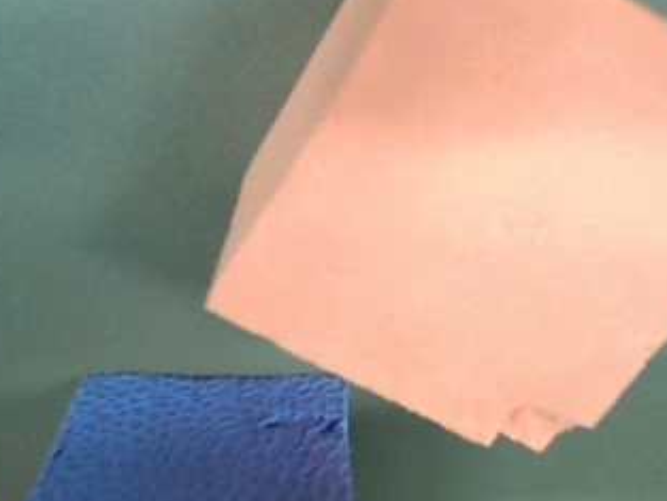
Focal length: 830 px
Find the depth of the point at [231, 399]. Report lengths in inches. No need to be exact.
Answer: 7 in
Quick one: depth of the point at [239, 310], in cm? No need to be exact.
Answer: 12 cm
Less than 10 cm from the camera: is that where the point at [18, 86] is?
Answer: no
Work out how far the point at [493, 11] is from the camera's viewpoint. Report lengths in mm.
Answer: 99 mm
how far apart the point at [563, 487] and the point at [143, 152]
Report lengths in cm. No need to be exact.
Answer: 12 cm
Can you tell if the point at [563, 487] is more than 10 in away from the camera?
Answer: no
